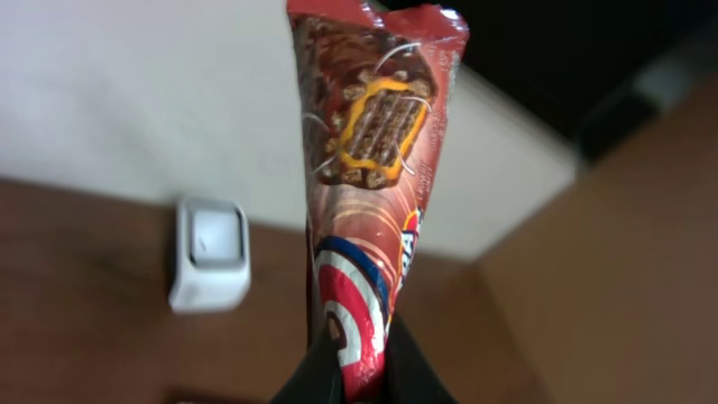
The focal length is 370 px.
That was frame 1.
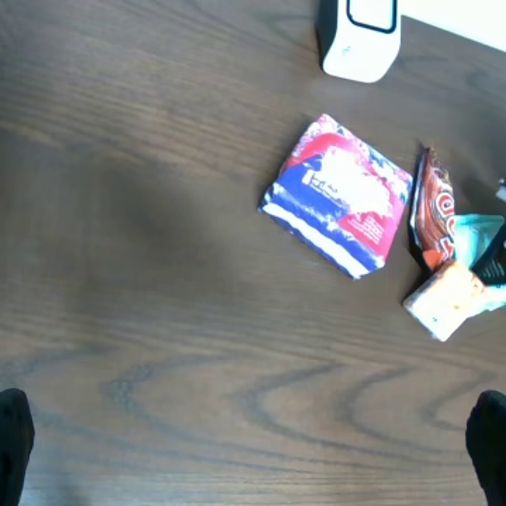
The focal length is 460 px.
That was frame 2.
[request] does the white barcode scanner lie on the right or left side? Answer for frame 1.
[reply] Left
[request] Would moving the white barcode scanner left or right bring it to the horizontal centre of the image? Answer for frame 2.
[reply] Left
